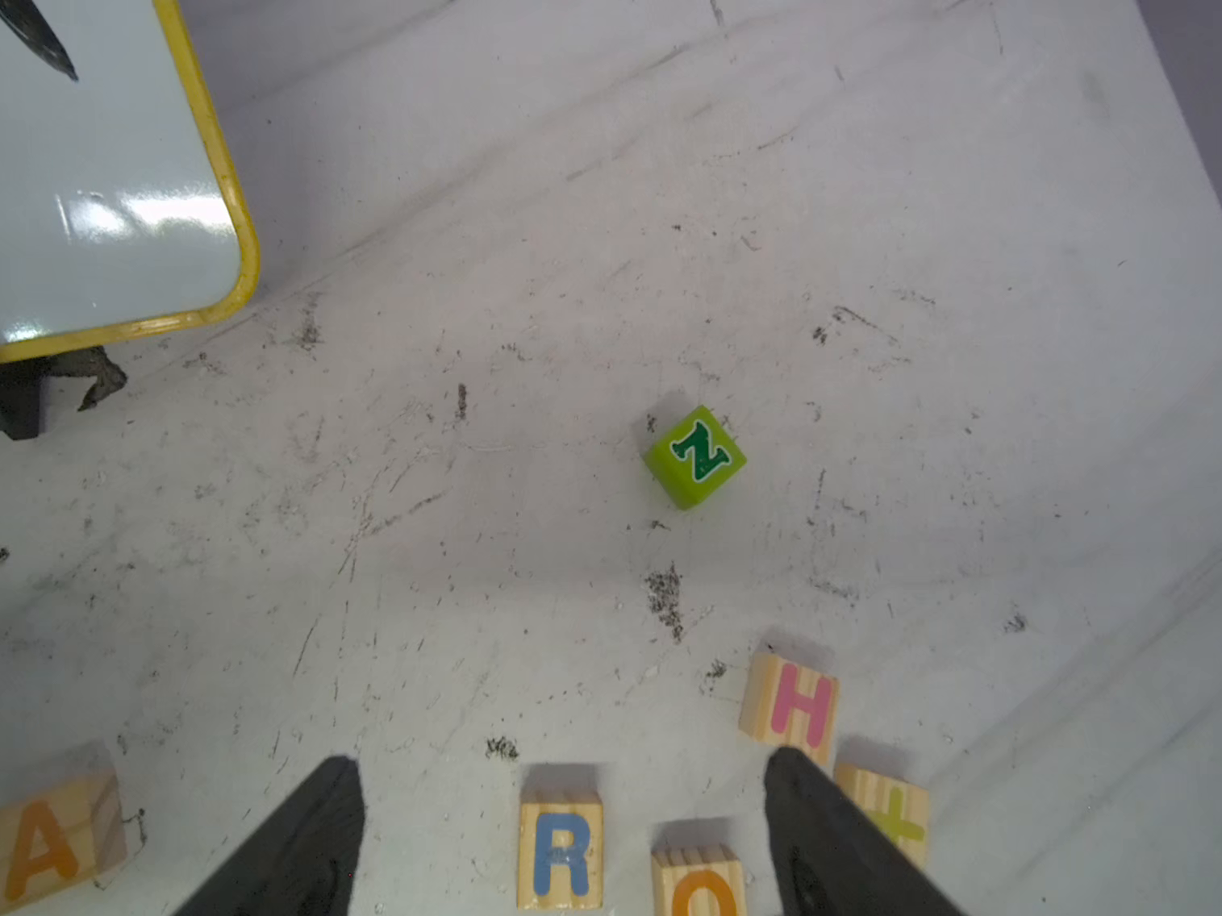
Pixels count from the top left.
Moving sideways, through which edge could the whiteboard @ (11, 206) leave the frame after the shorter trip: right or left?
Left

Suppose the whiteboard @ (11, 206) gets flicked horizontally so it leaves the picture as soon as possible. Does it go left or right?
Left

